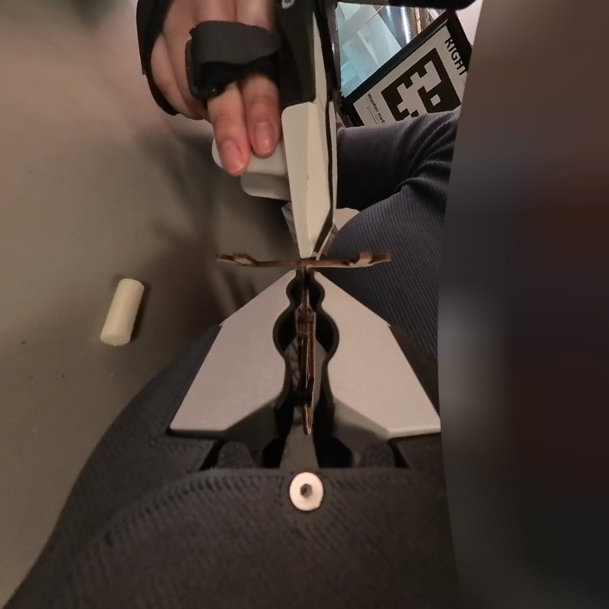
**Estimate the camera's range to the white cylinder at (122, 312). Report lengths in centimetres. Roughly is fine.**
About 11 centimetres.

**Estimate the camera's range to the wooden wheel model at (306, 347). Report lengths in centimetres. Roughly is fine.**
About 15 centimetres.

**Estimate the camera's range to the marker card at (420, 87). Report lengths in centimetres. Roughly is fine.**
About 72 centimetres.

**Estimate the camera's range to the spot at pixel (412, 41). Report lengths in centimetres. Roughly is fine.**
About 69 centimetres.

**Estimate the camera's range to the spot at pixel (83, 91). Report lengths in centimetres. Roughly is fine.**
About 16 centimetres.

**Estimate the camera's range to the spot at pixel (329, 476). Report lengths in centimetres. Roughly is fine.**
About 5 centimetres.

